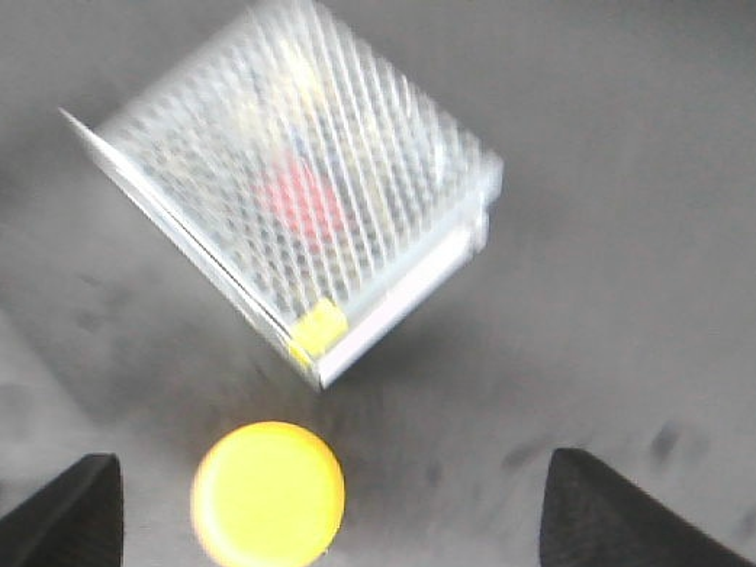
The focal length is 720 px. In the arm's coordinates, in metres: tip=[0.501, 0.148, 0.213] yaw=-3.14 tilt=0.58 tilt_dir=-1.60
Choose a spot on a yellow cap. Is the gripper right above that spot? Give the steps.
Yellow cap: at (267, 489)
Going straight down, the gripper lands at: (324, 495)
Error right in the image ~ -0.015 m
Error up in the image ~ 0.001 m
Image right, in the arm's axes = (cos(yaw), sin(yaw)) = (cos(-3.14), sin(-3.14)) = (-1.000, -0.002)
Image up, in the arm's axes = (-sin(yaw), cos(yaw)) = (0.002, -1.000)
Move = error right * image right + error up * image up = -0.015 * (-1.000, -0.002) + 0.001 * (0.002, -1.000) = (0.015, -0.001) m
Target = tip + move = (0.501, 0.148) + (0.015, -0.001) = (0.516, 0.147) m
Distance to move = sqrt(0.015**2 + (-0.001)**2) = 0.015 m
Lined up (within 0.02 m)? 0.015 < 0.02, so yes
